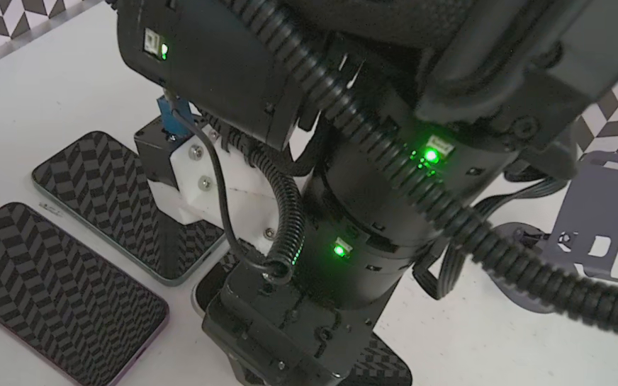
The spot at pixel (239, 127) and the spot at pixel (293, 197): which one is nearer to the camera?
spot at pixel (239, 127)
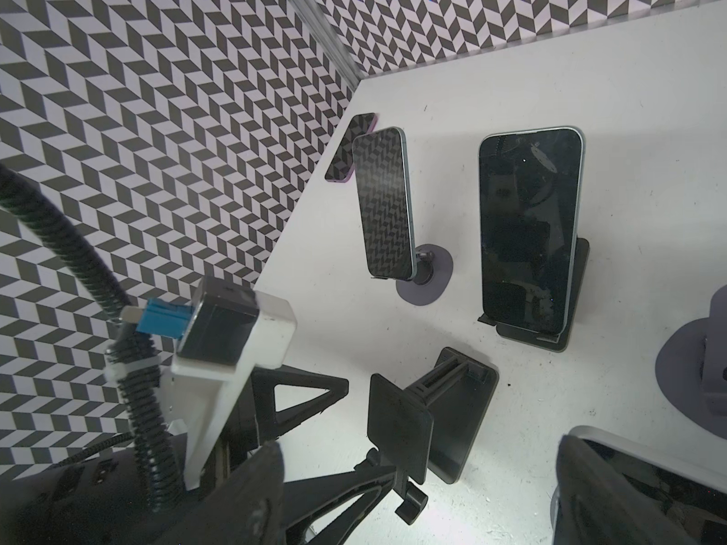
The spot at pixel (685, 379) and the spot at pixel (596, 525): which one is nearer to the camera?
spot at pixel (596, 525)
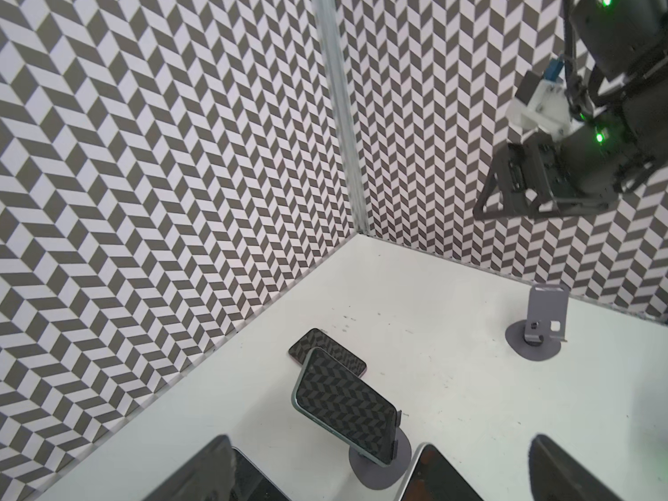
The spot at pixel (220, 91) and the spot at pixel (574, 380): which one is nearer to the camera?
spot at pixel (574, 380)
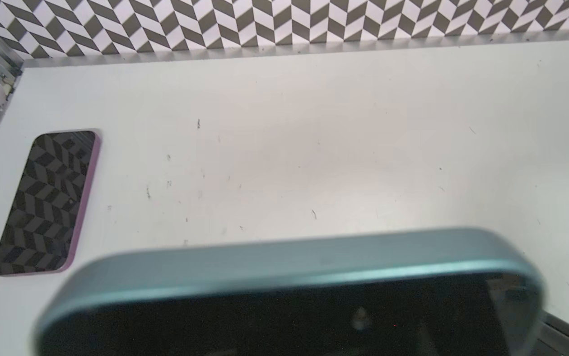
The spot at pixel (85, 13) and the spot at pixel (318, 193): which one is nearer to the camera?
spot at pixel (318, 193)
